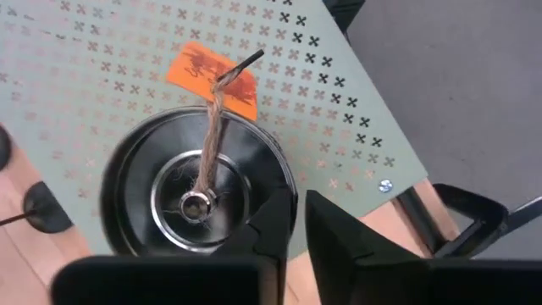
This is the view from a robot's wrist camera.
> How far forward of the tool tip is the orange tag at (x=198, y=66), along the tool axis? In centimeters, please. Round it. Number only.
10
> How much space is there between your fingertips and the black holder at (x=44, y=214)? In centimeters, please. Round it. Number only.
37
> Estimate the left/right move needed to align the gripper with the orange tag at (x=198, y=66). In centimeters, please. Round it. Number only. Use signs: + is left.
6
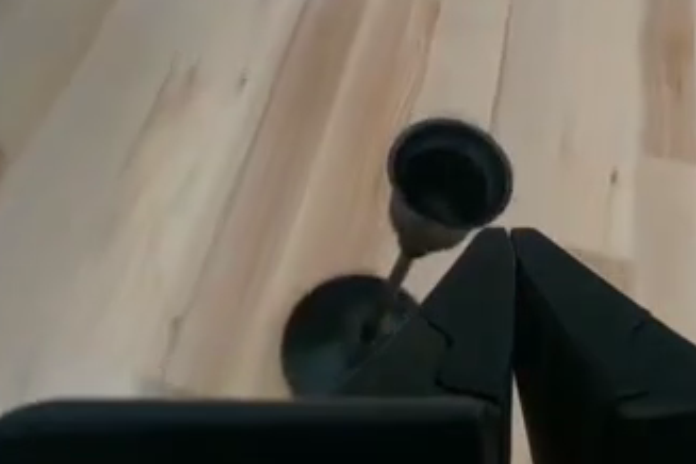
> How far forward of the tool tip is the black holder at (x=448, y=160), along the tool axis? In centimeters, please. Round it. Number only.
7
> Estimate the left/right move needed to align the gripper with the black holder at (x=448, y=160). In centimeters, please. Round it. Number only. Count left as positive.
1
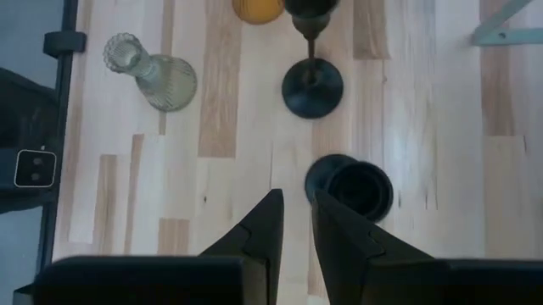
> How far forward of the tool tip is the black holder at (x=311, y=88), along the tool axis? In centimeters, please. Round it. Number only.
19
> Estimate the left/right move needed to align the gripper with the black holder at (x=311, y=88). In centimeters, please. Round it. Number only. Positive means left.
-3
